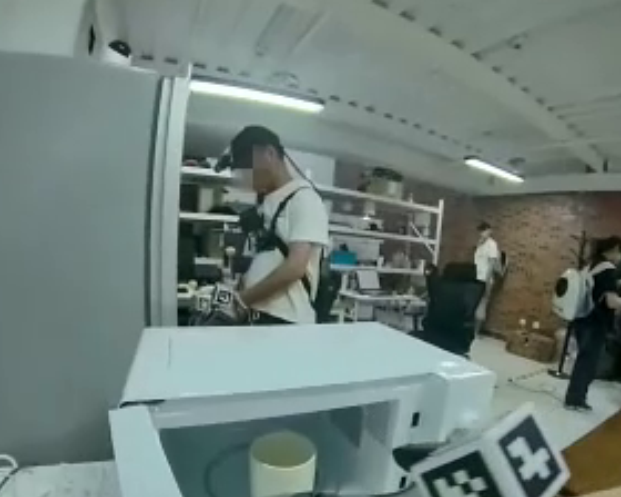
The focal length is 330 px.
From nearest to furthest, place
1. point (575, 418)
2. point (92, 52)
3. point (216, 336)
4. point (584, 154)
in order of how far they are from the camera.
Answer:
point (216, 336), point (92, 52), point (575, 418), point (584, 154)

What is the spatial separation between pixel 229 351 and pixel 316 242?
0.85 meters

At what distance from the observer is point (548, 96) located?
2.74 metres

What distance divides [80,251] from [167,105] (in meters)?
0.32

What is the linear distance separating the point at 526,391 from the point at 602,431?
247.3 cm

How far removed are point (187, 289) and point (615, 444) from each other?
111.33 inches

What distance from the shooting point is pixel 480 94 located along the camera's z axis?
3.07 metres

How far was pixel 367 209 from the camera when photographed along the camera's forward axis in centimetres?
398.3

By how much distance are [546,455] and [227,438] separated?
516mm

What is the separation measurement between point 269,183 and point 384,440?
1.14 metres

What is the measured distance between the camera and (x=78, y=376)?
0.53 metres

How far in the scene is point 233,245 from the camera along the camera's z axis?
2792 millimetres

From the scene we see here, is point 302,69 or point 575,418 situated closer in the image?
point 575,418

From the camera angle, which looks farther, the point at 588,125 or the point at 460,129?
the point at 460,129

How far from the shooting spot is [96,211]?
0.56 m

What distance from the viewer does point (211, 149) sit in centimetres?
420.0

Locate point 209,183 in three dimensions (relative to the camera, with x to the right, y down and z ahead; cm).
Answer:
(-102.6, -69.0, 343.7)

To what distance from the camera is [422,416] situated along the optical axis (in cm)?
38.2

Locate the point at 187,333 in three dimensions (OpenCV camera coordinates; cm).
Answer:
(-19.1, 12.6, 48.8)

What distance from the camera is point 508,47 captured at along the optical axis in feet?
7.38

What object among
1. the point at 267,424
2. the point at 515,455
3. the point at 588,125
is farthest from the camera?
the point at 588,125

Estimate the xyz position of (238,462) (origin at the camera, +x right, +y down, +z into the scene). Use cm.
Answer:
(-12.1, 34.2, 46.5)

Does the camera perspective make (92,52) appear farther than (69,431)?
Yes
